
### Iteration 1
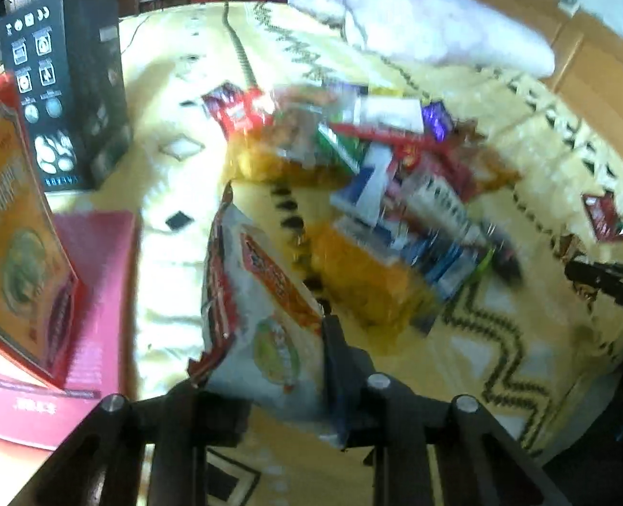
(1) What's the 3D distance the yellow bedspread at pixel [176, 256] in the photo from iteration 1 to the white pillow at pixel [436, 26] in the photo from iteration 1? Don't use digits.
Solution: seventy-four centimetres
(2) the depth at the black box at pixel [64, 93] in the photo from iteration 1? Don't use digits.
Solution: twelve centimetres

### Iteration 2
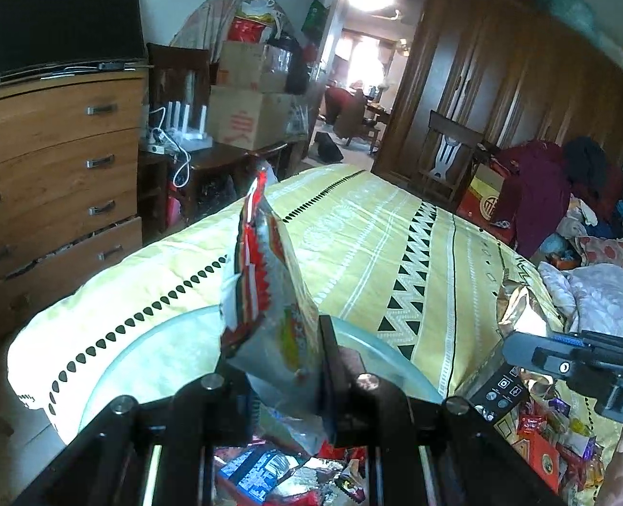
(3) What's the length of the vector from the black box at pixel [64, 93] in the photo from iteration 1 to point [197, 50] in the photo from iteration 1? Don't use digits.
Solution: thirty-six centimetres
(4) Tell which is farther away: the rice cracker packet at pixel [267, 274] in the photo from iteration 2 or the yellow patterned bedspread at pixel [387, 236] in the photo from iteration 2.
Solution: the yellow patterned bedspread

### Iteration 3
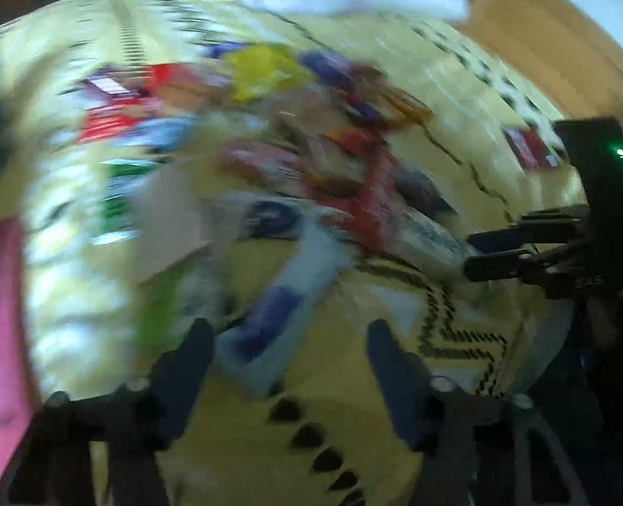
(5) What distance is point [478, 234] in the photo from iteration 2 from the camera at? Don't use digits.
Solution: one hundred six centimetres
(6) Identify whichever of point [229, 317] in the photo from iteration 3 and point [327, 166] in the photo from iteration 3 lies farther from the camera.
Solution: point [327, 166] in the photo from iteration 3
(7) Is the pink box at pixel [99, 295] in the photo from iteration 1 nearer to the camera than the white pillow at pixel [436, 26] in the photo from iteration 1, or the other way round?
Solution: the pink box
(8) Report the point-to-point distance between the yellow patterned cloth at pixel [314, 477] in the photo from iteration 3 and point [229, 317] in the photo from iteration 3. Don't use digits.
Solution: nine centimetres
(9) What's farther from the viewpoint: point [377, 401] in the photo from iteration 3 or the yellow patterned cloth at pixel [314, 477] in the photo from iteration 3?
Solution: point [377, 401] in the photo from iteration 3
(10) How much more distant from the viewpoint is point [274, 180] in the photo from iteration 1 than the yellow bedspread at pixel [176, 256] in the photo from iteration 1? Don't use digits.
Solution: five centimetres
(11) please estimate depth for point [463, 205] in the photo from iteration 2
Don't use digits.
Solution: one hundred fifty-one centimetres
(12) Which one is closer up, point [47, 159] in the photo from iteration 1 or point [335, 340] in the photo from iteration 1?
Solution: point [335, 340] in the photo from iteration 1
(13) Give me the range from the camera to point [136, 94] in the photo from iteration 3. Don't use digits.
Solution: twenty centimetres
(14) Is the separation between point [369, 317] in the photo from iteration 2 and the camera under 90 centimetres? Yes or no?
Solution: yes
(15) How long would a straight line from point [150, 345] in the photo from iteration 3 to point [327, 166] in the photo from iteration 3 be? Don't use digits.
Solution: sixteen centimetres
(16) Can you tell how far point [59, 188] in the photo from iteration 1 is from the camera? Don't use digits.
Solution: eighteen centimetres
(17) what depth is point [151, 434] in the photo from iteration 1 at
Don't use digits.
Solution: six centimetres
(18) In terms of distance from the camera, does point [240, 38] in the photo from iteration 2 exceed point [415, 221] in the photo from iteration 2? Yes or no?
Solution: yes
